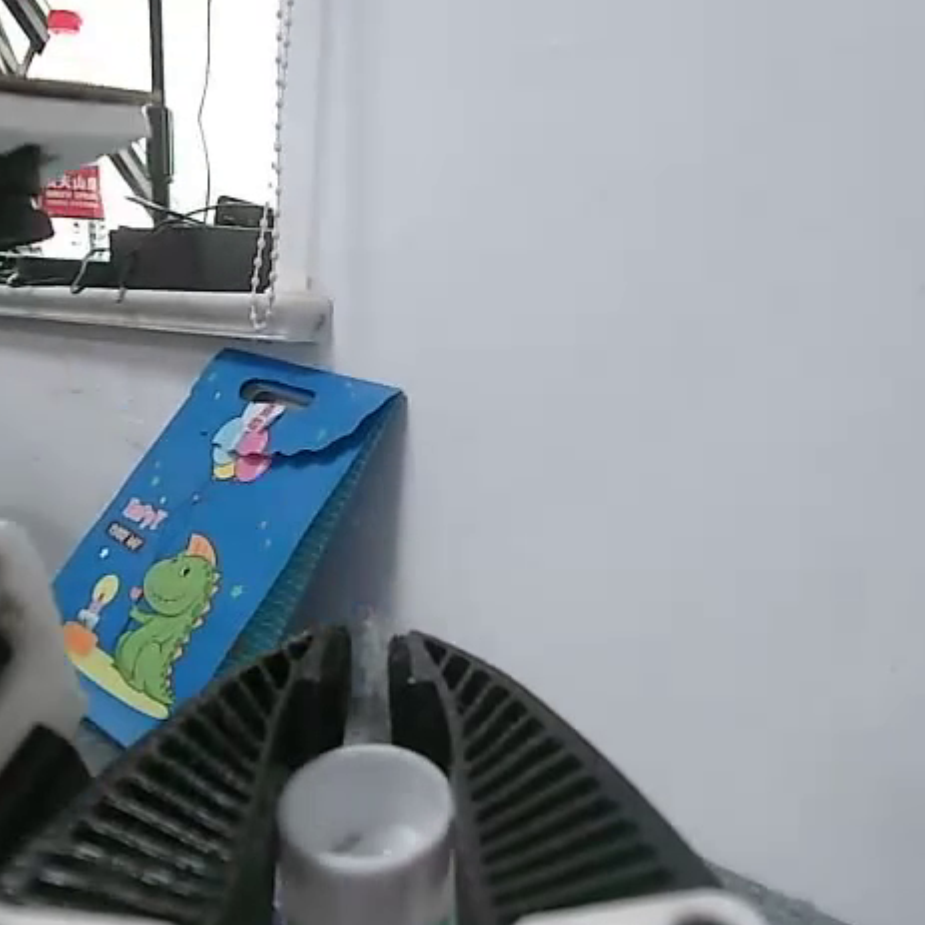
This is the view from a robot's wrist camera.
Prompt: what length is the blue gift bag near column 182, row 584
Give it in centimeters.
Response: 26.3

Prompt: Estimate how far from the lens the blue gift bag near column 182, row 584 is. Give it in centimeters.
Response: 57.2

